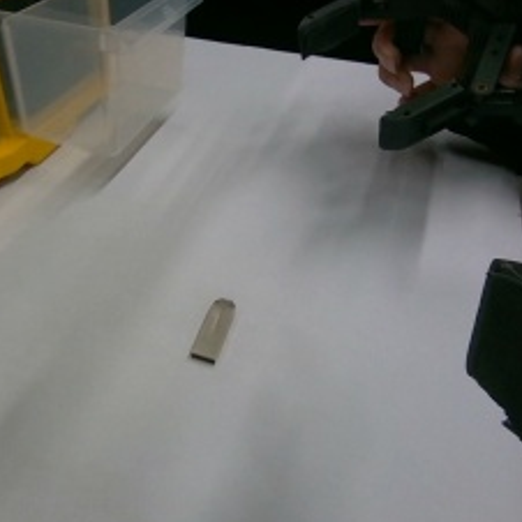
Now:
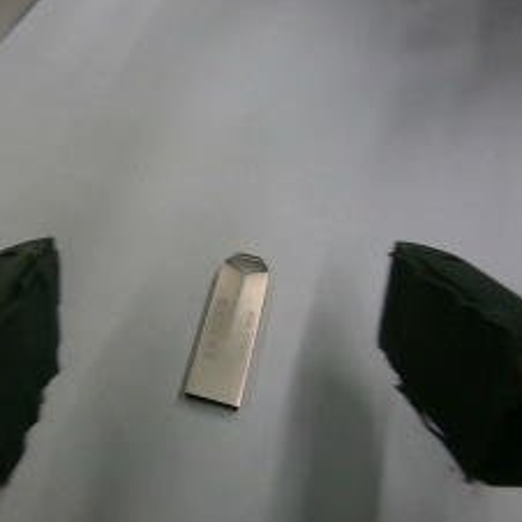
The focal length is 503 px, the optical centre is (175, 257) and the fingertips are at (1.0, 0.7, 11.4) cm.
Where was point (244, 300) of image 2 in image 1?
[222, 317]
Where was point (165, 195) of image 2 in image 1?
[187, 270]
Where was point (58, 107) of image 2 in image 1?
[134, 225]
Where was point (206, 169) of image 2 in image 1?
[209, 260]
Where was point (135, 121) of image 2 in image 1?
[174, 234]
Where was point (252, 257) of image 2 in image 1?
[228, 301]
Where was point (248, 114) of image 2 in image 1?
[233, 234]
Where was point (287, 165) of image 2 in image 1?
[251, 261]
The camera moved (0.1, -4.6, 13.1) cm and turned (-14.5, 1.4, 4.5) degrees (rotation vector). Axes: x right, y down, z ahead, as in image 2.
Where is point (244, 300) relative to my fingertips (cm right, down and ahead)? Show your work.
In image 1: (222, 317)
Lens distortion: small
With the camera's turn undone = (222, 317) rotated by (14.5, -1.4, -4.5) degrees = (209, 186)
Shift in y = 186 - 300 = -114 px
Pixels from centre = 186 - 257 = -71 px
Depth = (focal length * move down - pixels from centre * move ahead) / shift = (503 * (-4.6) - (-71) * 13.1) / (-114) = (-2313.8 - (-930.1)) / (-114) = -1383.7 / (-114) = 12.1 cm
Right of the camera = (x - centre x) * depth / focal length = (244 - 175) * 12.1 / 503 = 1.7 cm
Down from the camera = (y - centre y) * depth / focal length = (300 - 257) * 12.1 / 503 = 1.0 cm
From the fingertips = (right, down, depth) - fingertips = (1.7, 1.0, 12.1) - (1.0, 0.7, 11.4) = (0.7, 0.3, 0.7) cm
If I closed now, would that point be between the fingertips? maybe
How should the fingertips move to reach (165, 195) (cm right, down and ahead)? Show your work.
In image 1: (187, 270)
Lens distortion: small
With the camera's turn undone = (187, 270) rotated by (14.5, -1.4, -4.5) degrees = (171, 140)
Shift in y = 140 - 195 = -55 px
Pixels from centre = 140 - 257 = -117 px
Depth = (focal length * move down - pixels from centre * move ahead) / shift = (503 * (-4.6) - (-117) * 13.1) / (-55) = (-2313.8 - (-1532.7)) / (-55) = -781.1 / (-55) = 14.2 cm
Right of the camera = (x - centre x) * depth / focal length = (165 - 175) * 14.2 / 503 = -0.3 cm
Down from the camera = (y - centre y) * depth / focal length = (195 - 257) * 14.2 / 503 = -1.8 cm
From the fingertips = (right, down, depth) - fingertips = (-0.3, -1.8, 14.2) - (1.0, 0.7, 11.4) = (-1.3, -2.5, 2.8) cm
If I closed now, would that point be between the fingertips? no
